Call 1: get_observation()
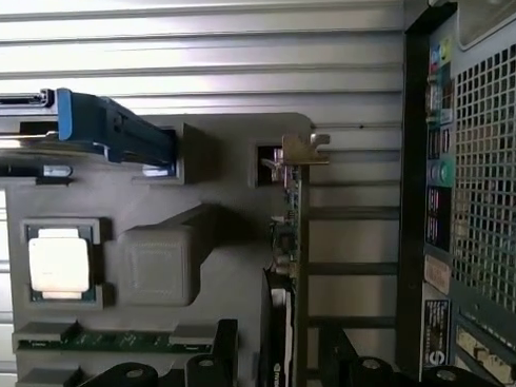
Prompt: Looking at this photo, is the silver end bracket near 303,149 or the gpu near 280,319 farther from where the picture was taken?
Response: The gpu is farther.

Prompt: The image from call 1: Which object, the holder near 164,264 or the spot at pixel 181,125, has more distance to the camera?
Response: The spot at pixel 181,125 is further away.

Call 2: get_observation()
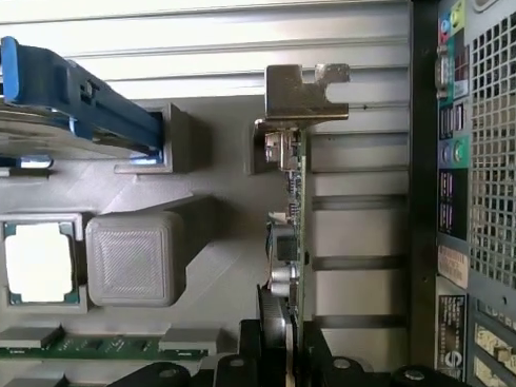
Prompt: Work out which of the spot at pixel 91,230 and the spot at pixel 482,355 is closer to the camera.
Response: The spot at pixel 91,230.

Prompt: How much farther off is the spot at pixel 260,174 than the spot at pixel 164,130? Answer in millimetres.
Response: 34 millimetres behind.

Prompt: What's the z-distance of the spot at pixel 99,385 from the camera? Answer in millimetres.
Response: About 270 millimetres.

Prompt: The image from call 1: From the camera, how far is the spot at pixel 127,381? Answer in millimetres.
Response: Depth: 93 millimetres.

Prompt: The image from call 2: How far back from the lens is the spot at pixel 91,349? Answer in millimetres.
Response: The spot at pixel 91,349 sits about 254 millimetres away.

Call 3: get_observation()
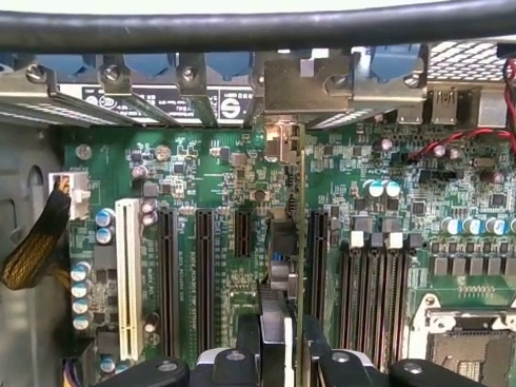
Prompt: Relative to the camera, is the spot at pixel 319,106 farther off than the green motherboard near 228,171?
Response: no

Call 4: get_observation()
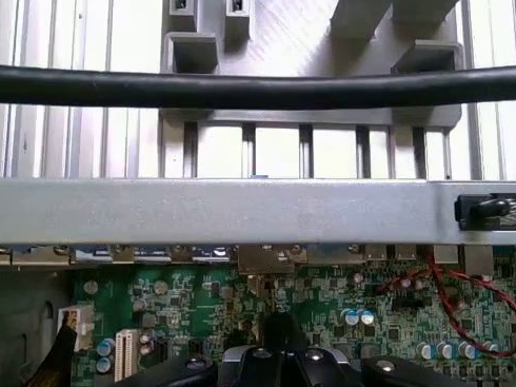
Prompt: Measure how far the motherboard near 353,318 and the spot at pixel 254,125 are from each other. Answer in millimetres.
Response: About 141 millimetres apart.

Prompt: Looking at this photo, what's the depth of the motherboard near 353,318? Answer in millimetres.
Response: 242 millimetres from the camera.

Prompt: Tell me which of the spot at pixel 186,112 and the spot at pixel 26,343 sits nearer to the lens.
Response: The spot at pixel 26,343 is the nearer one.

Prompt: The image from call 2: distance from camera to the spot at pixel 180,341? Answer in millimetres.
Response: About 248 millimetres.

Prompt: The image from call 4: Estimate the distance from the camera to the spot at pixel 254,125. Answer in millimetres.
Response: Around 287 millimetres.

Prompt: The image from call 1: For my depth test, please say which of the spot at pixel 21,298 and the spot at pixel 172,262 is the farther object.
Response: Looks like the spot at pixel 21,298.

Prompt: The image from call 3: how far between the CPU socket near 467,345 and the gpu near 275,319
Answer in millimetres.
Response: It's about 159 millimetres.

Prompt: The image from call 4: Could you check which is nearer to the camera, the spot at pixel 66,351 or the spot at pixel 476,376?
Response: Closer: the spot at pixel 66,351

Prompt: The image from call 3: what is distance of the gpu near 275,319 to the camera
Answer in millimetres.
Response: 142 millimetres from the camera.

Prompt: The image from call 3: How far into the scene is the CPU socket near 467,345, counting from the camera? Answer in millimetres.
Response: 239 millimetres, roughly.

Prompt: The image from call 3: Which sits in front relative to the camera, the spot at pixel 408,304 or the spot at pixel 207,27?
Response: the spot at pixel 207,27

